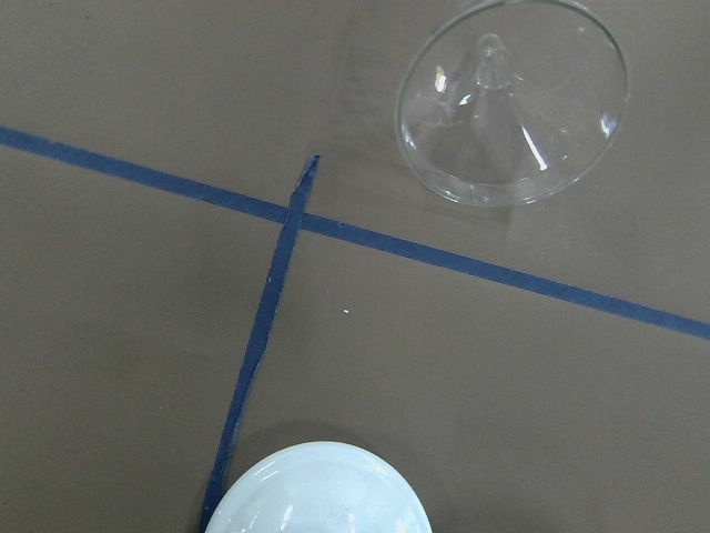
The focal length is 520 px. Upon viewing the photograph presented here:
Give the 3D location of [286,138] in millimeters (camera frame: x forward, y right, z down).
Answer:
(292, -39, -74)

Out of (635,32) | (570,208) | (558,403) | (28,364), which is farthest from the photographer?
(635,32)

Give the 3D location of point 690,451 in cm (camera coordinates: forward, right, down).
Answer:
(29.0, 18.9, 10.3)

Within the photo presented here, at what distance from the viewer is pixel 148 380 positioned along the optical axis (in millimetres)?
253

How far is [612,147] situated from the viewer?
328 mm

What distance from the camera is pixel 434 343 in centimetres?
27.9

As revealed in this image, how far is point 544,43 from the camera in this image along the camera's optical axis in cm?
33.8

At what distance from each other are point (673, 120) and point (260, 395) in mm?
317

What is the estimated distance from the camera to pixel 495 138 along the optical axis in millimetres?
314

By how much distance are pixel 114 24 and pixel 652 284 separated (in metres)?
0.347

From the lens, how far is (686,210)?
0.326m

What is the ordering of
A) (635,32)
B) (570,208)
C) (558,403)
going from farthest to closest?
(635,32)
(570,208)
(558,403)

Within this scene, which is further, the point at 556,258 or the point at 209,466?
the point at 556,258

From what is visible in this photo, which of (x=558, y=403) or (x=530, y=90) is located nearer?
(x=558, y=403)

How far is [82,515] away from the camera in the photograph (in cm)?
23.6

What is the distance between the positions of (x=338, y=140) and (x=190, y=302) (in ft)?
0.402

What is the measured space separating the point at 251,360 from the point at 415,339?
0.087m

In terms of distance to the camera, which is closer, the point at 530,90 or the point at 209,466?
the point at 209,466

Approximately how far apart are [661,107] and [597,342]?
0.171 m

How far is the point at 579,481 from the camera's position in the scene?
0.276 meters

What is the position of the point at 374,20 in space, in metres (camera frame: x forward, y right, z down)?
(0.321, 0.012, -0.155)

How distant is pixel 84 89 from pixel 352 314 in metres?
0.190

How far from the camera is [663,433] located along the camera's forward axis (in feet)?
0.950
